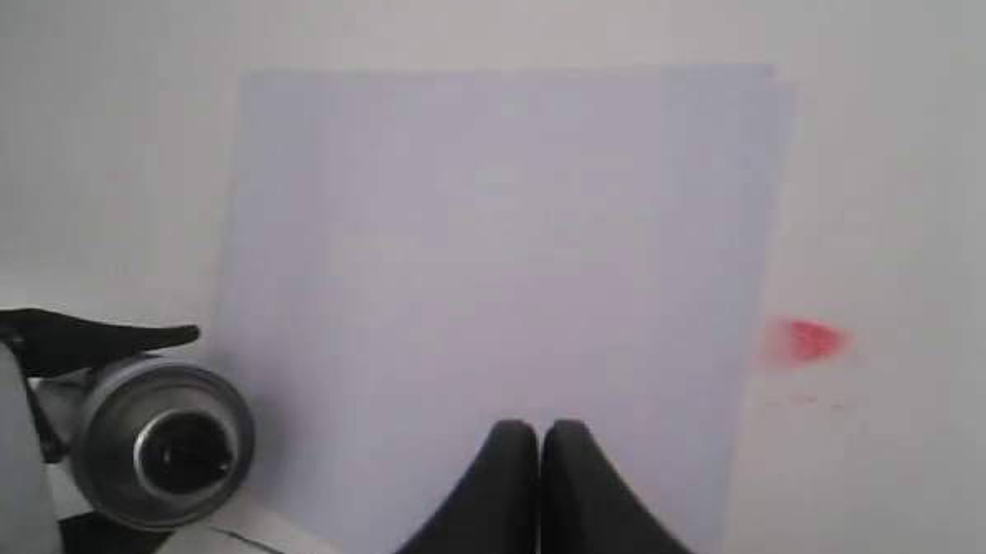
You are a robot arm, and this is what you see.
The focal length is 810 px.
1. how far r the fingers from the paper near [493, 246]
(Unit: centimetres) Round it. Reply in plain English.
The paper near [493, 246] sits 19 cm from the gripper's fingertips.
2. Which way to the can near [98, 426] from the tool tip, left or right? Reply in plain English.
With respect to the fingers, the can near [98, 426] is located on the left.
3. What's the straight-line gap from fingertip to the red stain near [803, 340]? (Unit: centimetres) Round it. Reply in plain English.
The separation between the fingertips and the red stain near [803, 340] measures 14 cm.
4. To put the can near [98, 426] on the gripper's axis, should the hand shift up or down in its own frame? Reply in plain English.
To aim directly at the can near [98, 426], the end effector must shift, in its own frame, down.
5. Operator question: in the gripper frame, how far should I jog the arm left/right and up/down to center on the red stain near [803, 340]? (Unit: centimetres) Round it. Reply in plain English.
The alignment correction needed for the red stain near [803, 340] in the gripper frame is 8 cm to the right and 2 cm down.
